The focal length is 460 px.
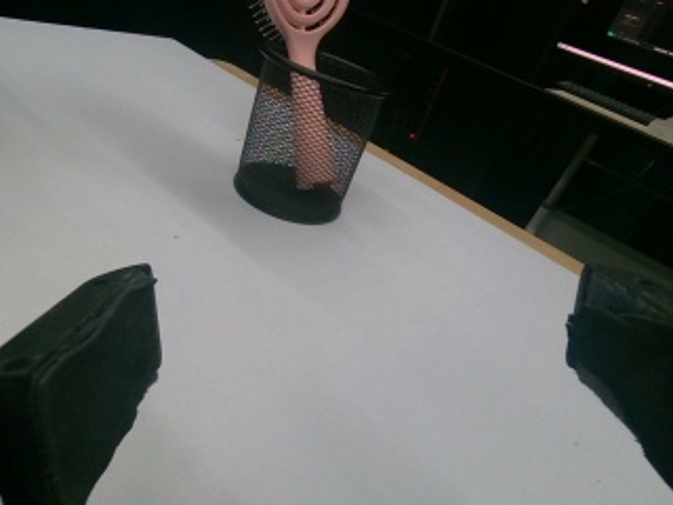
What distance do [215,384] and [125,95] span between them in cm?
32.7

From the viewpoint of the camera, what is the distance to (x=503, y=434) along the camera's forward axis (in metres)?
0.213

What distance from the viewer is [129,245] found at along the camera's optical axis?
0.765 ft

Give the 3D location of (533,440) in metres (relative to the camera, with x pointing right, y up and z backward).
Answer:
(0.092, -0.088, -0.215)

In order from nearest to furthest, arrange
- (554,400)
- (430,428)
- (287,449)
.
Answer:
1. (287,449)
2. (430,428)
3. (554,400)

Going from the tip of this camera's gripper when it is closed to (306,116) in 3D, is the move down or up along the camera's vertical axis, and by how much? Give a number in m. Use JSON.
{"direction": "up", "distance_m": 0.091}

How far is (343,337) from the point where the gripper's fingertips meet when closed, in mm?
123

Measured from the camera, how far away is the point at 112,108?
371 mm

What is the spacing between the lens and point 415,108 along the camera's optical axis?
1.914m

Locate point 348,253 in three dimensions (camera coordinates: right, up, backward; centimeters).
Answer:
(0.7, -0.1, -30.4)

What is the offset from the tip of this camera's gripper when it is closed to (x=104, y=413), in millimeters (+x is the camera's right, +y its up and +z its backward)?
(-41, -16, 45)

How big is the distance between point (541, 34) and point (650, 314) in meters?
1.646

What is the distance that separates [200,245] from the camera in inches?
10.03

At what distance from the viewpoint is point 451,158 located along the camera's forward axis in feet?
6.043

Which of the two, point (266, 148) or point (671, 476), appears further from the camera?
point (266, 148)

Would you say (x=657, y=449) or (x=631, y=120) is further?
(x=631, y=120)

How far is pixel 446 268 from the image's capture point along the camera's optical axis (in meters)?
0.335

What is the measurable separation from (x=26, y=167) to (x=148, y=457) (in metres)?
0.202

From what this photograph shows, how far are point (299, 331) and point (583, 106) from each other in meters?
1.075

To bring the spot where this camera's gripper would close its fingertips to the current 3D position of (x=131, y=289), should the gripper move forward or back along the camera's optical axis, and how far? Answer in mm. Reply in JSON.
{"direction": "back", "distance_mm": 39}

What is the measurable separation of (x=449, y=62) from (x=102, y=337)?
4.015 feet

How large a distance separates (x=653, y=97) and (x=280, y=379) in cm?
163.3

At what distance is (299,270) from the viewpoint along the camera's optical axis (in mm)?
267

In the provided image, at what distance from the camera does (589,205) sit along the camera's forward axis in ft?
5.248

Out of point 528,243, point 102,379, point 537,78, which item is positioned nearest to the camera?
point 102,379

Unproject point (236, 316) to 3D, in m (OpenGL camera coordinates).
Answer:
(-0.048, -0.031, -0.217)

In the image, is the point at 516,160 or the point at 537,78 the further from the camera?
the point at 516,160
